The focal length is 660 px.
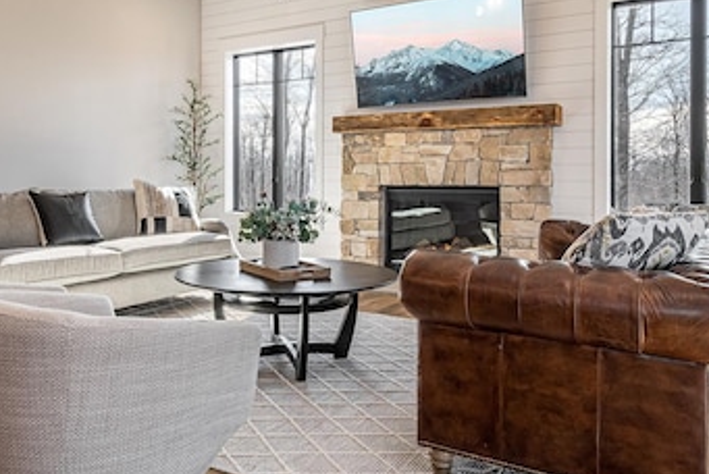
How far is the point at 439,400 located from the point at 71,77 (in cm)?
472

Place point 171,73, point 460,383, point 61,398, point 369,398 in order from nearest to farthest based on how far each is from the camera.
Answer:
point 61,398
point 460,383
point 369,398
point 171,73

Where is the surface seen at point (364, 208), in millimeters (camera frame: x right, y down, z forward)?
(86, -274, 6006)

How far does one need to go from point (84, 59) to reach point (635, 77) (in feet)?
15.1

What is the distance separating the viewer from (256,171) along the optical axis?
693 cm

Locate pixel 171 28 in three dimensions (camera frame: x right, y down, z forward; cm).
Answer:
(-190, -217, 654)

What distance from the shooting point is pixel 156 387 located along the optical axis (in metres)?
1.65

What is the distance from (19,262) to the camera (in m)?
3.77

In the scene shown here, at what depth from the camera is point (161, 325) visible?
1.64m

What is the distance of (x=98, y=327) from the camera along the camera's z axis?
4.97ft

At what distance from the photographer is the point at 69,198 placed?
15.5ft

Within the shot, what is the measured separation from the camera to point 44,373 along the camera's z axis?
1.49 metres

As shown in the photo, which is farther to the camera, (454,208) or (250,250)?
(250,250)

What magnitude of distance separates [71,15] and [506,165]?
13.0 feet

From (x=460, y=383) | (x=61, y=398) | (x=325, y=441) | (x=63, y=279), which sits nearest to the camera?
(x=61, y=398)

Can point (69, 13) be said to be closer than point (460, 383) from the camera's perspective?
No

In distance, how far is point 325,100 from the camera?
624 cm

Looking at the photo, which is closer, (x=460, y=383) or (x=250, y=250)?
(x=460, y=383)

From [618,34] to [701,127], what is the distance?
0.91 meters

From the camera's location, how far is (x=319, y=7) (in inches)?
242

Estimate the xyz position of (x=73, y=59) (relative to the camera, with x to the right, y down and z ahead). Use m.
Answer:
(-2.48, -1.57, 5.55)

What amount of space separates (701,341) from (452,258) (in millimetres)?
724

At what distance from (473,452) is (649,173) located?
3.47 m
